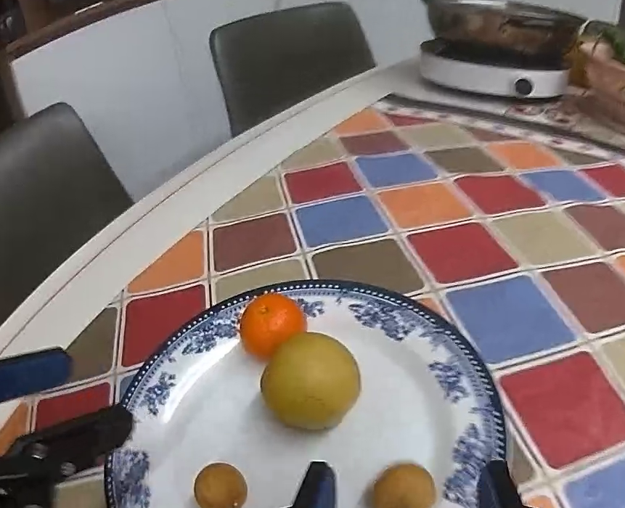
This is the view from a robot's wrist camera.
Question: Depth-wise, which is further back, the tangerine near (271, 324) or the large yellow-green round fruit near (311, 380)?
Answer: the tangerine

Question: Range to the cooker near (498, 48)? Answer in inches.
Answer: 22.6 inches, roughly.

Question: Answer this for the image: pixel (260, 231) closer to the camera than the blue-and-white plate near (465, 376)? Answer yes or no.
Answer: No.

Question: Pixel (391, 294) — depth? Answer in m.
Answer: I'd say 0.278 meters.

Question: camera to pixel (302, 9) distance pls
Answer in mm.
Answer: Pixel (302, 9) sits about 839 millimeters away.

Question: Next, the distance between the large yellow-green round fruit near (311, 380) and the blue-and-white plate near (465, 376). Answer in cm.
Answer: My estimate is 8.5 centimeters.

